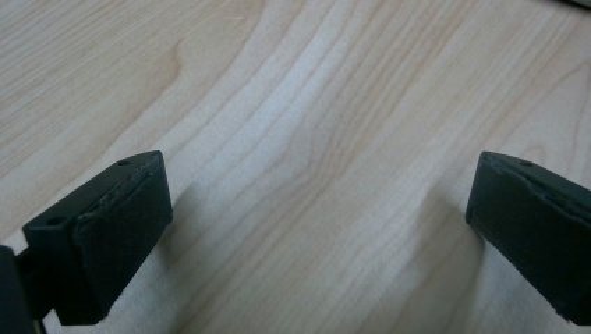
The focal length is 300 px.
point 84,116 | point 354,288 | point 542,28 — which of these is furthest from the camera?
point 542,28

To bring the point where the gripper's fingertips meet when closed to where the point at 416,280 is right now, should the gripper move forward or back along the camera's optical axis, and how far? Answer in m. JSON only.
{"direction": "back", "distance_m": 0.021}

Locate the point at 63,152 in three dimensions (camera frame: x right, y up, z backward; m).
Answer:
(-0.082, 0.005, -0.106)

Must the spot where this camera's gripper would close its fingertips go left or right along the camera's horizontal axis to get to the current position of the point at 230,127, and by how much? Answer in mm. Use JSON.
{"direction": "left", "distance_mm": 33}

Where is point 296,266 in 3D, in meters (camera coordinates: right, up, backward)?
(0.000, -0.030, -0.092)

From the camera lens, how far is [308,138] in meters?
0.109

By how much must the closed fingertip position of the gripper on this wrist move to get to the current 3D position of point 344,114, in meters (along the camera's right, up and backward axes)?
(0.009, 0.022, -0.002)

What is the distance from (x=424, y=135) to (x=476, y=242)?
0.040 metres

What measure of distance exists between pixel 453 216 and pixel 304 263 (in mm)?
51

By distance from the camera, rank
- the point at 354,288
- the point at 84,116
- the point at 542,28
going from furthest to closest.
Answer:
1. the point at 542,28
2. the point at 84,116
3. the point at 354,288

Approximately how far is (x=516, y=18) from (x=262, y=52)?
0.374 ft

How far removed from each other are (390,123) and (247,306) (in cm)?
7.9

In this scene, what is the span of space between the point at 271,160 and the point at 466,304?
7.4 centimetres

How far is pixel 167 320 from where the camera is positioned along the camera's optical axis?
8.6 centimetres

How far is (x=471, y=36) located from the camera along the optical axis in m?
0.129

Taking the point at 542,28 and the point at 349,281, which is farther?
the point at 542,28

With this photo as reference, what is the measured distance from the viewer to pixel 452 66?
12.3 cm

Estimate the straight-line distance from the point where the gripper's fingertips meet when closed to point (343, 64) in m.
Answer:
0.046

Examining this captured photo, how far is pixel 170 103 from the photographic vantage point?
11.4 cm

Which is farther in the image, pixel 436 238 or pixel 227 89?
pixel 227 89

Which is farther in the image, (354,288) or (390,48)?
(390,48)

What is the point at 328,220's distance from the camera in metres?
0.097

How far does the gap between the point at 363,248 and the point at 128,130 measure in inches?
3.59

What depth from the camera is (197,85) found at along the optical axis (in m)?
0.117

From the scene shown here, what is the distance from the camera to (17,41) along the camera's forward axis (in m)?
0.125

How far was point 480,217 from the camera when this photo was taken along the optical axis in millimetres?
86

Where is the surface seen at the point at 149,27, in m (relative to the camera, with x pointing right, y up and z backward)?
(-0.063, 0.060, -0.129)
